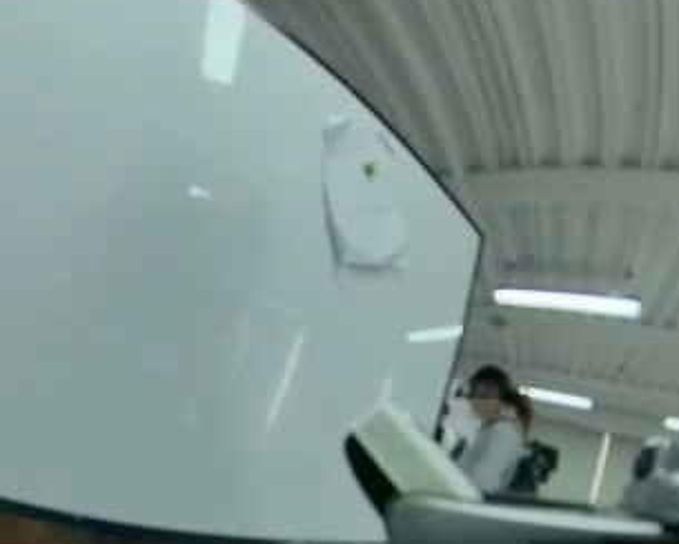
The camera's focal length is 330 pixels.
From the viewpoint of this shot, is the spot at pixel [466, 103] under 5000 millimetres away? True or false?
True.

What's the distance to the spot at pixel [408, 195] from the camera position? Roughly is fine. Write numbers in words.
Eight hundred six millimetres.

What's the camera depth reading for the spot at pixel [185, 134]? Roughly is fine. Write numbers in words.
Four hundred ninety-four millimetres.

From the camera's point of view, how much farther is the spot at pixel [615, 255] than the spot at pixel [32, 540]? Roughly is fine. Write numbers in words.
One thousand six hundred forty-nine millimetres.

